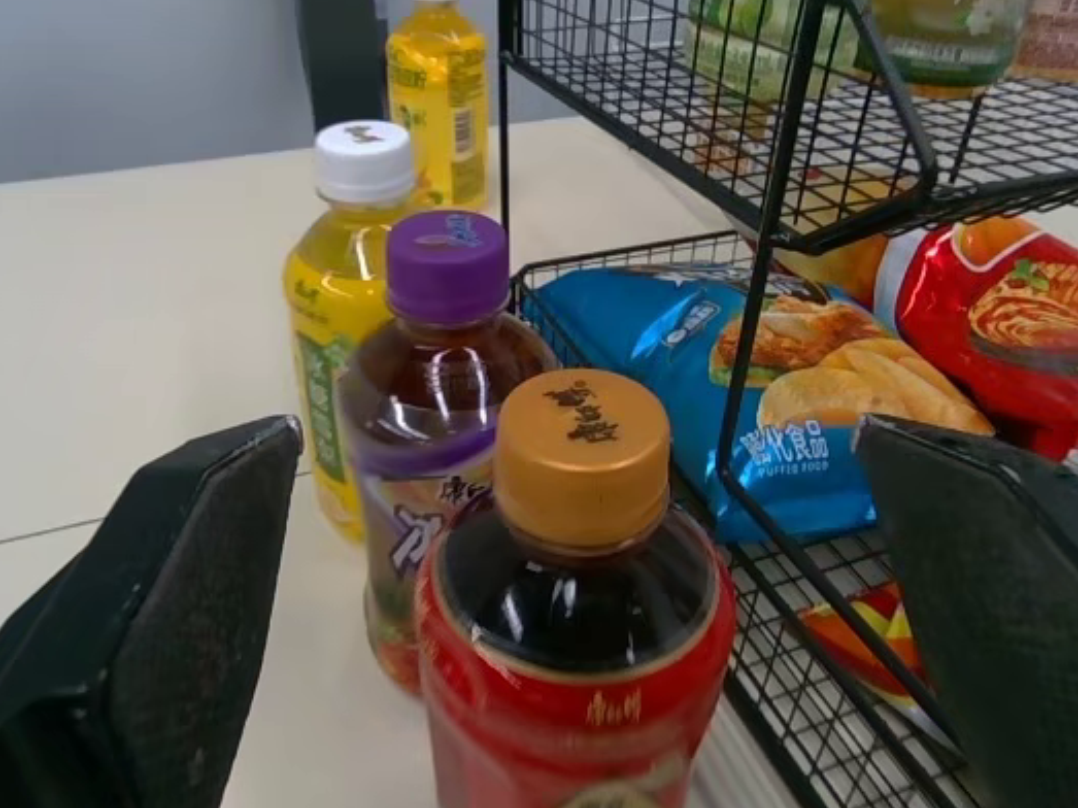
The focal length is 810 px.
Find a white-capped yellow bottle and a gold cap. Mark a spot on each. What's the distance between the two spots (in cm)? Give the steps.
White-capped yellow bottle: at (365, 157), depth ≈ 24.0 cm
Gold cap: at (580, 475), depth ≈ 13.0 cm
Difference across the image ≈ 9.6 cm
Depth difference = 24.0 − 13.0 = 11.0 cm
Straight-line distance = √(difference across the image² + depth difference²) = √(9.6² + 11.0²) = 14.6 cm
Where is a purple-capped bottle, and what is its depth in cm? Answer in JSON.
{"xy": [429, 382], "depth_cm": 20.0}
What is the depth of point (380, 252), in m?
0.254
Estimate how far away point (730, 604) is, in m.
0.150
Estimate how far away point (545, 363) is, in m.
0.214
